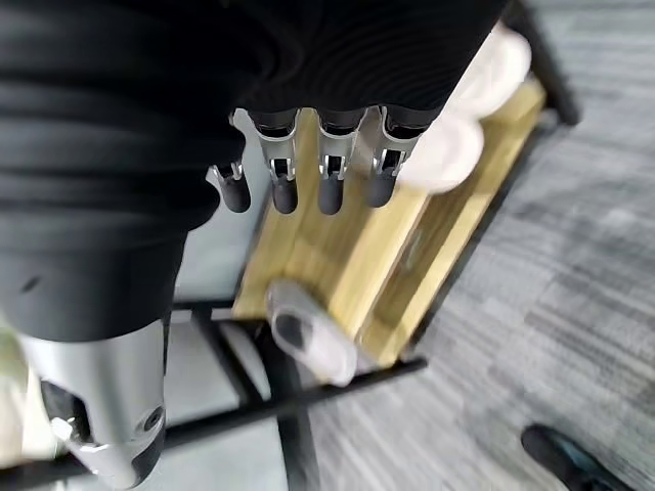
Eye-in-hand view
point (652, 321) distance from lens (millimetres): 477
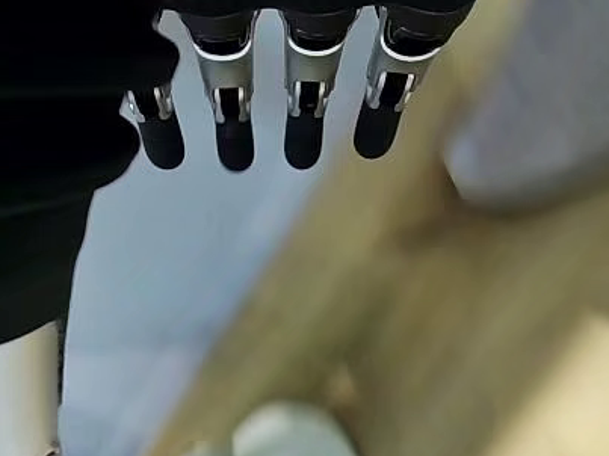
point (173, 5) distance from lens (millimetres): 74
